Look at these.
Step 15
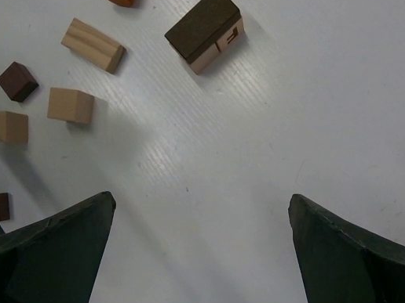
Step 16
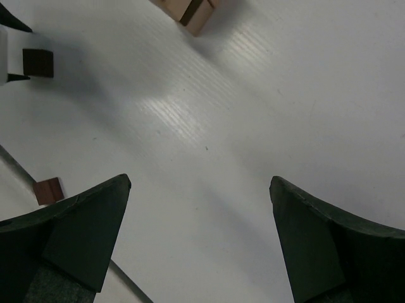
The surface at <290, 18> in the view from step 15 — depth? approximately 28.5cm
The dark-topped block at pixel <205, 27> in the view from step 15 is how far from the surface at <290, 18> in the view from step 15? approximately 8.7cm
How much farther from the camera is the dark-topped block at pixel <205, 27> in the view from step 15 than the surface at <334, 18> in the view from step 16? 4.5cm
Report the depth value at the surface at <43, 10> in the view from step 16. approximately 28.3cm
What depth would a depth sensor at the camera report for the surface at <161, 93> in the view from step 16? approximately 26.2cm
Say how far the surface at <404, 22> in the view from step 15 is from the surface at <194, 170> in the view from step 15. approximately 22.8cm
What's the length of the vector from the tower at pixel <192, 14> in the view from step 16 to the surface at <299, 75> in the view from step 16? approximately 10.9cm
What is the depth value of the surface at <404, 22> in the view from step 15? approximately 26.5cm
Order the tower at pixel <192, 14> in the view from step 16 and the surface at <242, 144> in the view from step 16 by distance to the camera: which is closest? the tower at pixel <192, 14> in the view from step 16
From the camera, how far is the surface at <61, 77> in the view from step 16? approximately 29.1cm
